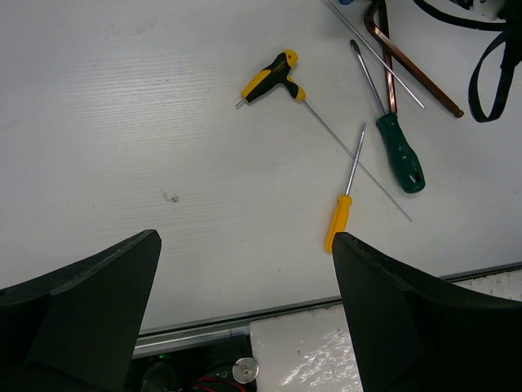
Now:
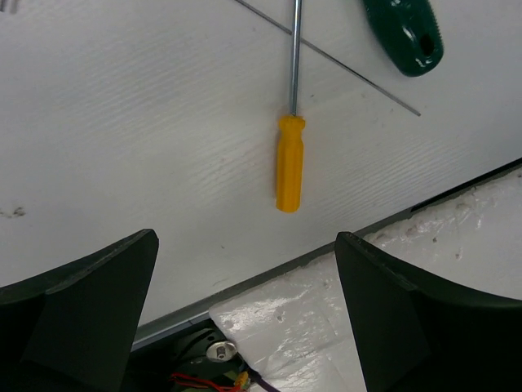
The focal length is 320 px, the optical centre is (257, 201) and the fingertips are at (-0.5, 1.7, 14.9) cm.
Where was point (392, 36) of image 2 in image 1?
[400, 169]
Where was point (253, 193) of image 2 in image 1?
[311, 238]
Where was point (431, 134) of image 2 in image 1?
[417, 235]
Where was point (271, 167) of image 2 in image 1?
[327, 225]
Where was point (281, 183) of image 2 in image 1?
[331, 234]
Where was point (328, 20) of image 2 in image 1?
[371, 156]
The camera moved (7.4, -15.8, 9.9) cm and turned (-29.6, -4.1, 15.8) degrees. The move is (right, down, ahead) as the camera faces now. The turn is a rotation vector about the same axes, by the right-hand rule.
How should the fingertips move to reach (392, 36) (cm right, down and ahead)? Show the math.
In image 1: (400, 169)
Lens distortion: small
Corrected for the turn = (400, 169) rotated by (29.6, 4.1, -15.8) degrees = (426, -89)
Parallax in y = -89 - 36 = -125 px
Pixels from centre = -89 - 201 = -290 px
Depth = (focal length × move down - pixels from centre × move ahead) / parallax = (320 × (-15.8) - (-290) × 9.9) / (-125) = (-5056 - (-2871)) / (-125) = -2185 / (-125) = 17.5 cm
Right of the camera = (x - centre x) × depth / focal length = (392 - 257) × 17.5 / 320 = 7.4 cm
Down from the camera = (y - centre y) × depth / focal length = (36 - 201) × 17.5 / 320 = -9.0 cm
Offset = (right, down, depth) - fingertips = (7.4, -9.0, 17.5) - (-0.5, 1.7, 14.9) = (7.9, -10.7, 2.6) cm
Between the fingers? no
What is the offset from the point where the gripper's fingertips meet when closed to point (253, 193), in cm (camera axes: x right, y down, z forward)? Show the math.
In image 1: (311, 238)
Lens distortion: small
Corrected for the turn = (311, 238) rotated by (29.6, 4.1, -15.8) degrees = (325, 44)
Parallax in y = 44 - 193 = -149 px
Pixels from centre = 44 - 201 = -157 px
Depth = (focal length × move down - pixels from centre × move ahead) / parallax = (320 × (-15.8) - (-157) × 9.9) / (-149) = (-5056 - (-1554.3)) / (-149) = -3501.7 / (-149) = 23.5 cm
Right of the camera = (x - centre x) × depth / focal length = (253 - 257) × 23.5 / 320 = -0.3 cm
Down from the camera = (y - centre y) × depth / focal length = (193 - 201) × 23.5 / 320 = -0.6 cm
Offset = (right, down, depth) - fingertips = (-0.3, -0.6, 23.5) - (-0.5, 1.7, 14.9) = (0.2, -2.3, 8.6) cm
Between the fingers? no
